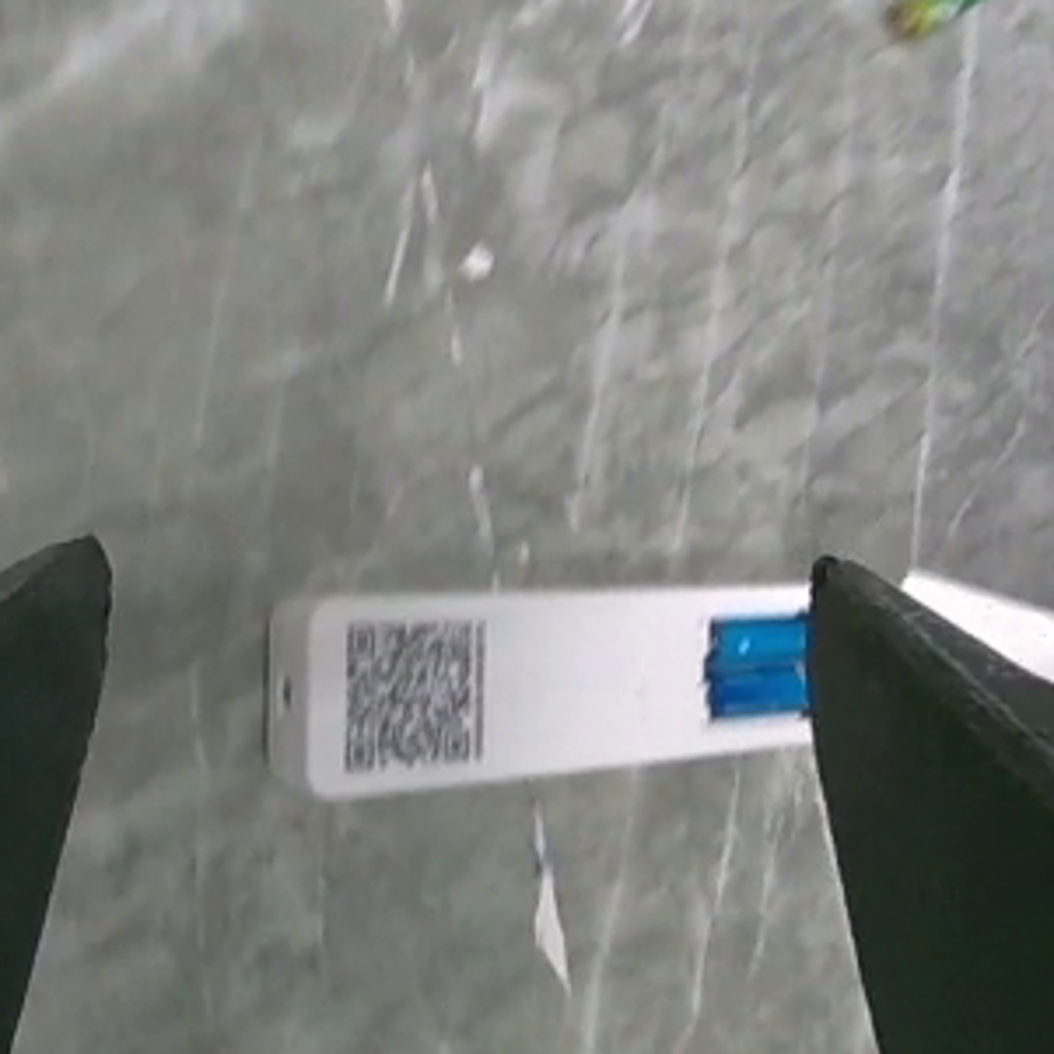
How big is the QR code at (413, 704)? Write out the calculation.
Physical size ≈ 2.5 cm
Edges: (412, 763), (416, 623)
Size in the image = √((416 - 412)² + (763 - 623)²) = 140 px
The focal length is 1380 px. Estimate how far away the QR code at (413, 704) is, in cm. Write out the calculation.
Depth = focal length × physical size / size in the image = 1380 × 2.5 / 140 = 24.6 cm
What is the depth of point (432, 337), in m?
0.279
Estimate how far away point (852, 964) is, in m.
0.332
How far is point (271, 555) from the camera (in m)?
0.258
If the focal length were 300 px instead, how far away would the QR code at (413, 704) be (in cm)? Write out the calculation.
Depth = focal length × physical size / size in the image = 300 × 2.5 / 140 = 5.4 cm
